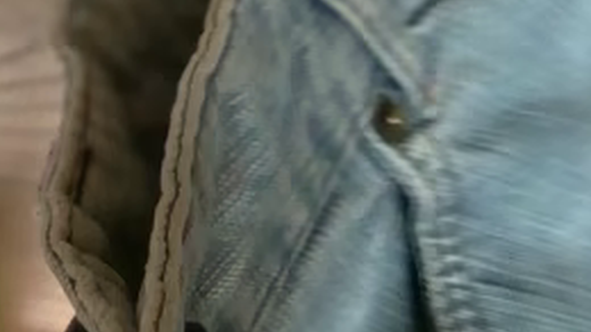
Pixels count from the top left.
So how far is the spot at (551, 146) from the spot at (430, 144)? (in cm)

4.2 centimeters

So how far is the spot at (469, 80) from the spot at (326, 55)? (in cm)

5.1 centimeters

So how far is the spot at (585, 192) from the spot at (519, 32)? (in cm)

6.0 centimeters

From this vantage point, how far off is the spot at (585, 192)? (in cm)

26.8 centimeters

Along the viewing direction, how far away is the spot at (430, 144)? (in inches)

9.7 inches

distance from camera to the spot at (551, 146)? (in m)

0.261 meters

